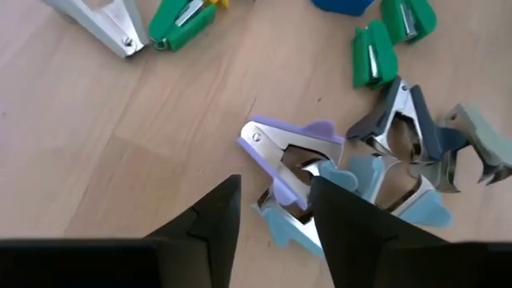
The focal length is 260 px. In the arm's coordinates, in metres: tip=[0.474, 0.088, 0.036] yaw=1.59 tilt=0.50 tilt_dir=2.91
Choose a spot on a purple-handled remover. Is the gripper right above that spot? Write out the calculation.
Purple-handled remover: at (272, 137)
Spot straight below the gripper: (270, 187)
Gap right in the image ≈ 0.002 m
Gap up in the image ≈ 0.026 m
Image right, in the arm's axes = (cos(yaw), sin(yaw)) = (cos(1.59), sin(1.59)) = (-0.019, 1.000)
Image up, in the arm's axes = (-sin(yaw), cos(yaw)) = (-1.000, -0.019)
Move = gap right * image right + gap up * image up = 0.002 * (-0.019, 1.000) + 0.026 * (-1.000, -0.019) = (-0.026, 0.002) m
Goal = tip + move = (0.474, 0.088) + (-0.026, 0.002) = (0.448, 0.090) m
Distance to move = sqrt((-0.026)^2 + 0.002^2) = 0.026 m
Lined up (within 0.02 m)? 0.026 >= 0.02, so no
